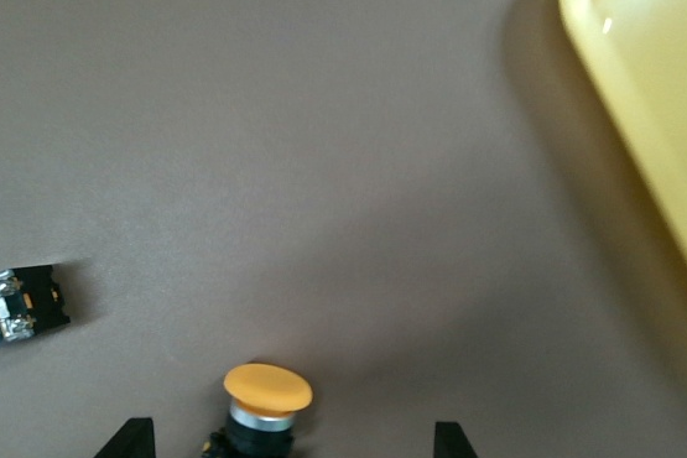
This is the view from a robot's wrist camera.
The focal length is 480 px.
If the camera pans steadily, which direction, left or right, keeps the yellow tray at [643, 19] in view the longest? Right.
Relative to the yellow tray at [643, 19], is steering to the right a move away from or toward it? Toward.
